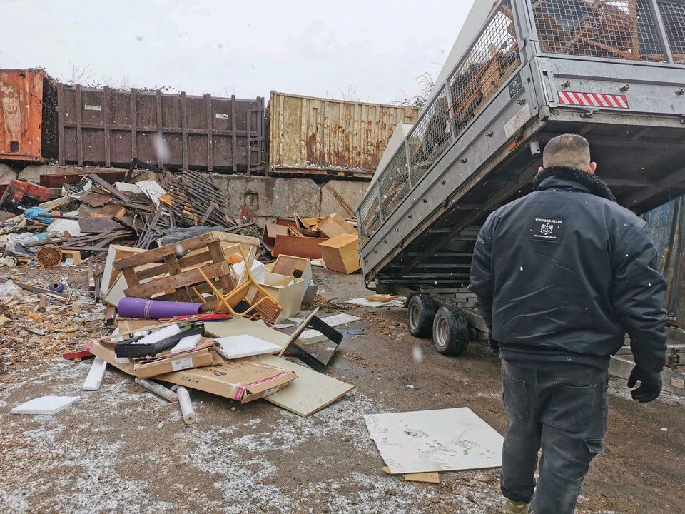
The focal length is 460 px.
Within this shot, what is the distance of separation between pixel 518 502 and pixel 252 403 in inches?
79.3

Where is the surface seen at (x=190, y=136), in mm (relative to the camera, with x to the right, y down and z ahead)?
(-3894, -3088, 11734)

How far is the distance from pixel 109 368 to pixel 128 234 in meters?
5.63

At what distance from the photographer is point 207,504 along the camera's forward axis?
2.32 meters

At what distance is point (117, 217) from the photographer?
9039 millimetres

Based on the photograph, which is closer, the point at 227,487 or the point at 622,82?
the point at 227,487

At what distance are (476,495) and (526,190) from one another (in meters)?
2.64

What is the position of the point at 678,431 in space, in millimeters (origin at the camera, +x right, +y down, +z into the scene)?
(2399, 1244, 3258)

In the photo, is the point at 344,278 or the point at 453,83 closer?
the point at 453,83

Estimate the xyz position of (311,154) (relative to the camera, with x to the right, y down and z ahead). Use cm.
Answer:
(-82, -269, 1202)

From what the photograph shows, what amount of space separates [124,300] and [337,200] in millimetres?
7916

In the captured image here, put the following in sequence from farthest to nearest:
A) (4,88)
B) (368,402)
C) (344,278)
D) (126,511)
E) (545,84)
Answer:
(4,88) → (344,278) → (368,402) → (545,84) → (126,511)

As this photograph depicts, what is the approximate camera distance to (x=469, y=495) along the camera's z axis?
2459mm

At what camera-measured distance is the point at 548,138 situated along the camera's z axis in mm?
3043

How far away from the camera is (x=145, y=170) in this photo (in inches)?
441

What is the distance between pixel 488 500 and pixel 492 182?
2373mm

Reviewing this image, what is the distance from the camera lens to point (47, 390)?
140 inches

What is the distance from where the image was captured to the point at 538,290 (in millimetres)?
1856

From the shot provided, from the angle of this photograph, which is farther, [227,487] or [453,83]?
[453,83]

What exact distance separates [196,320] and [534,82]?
3607 mm

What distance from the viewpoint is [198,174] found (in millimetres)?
11422

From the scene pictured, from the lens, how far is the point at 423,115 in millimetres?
4625

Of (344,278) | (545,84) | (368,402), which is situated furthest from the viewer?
(344,278)
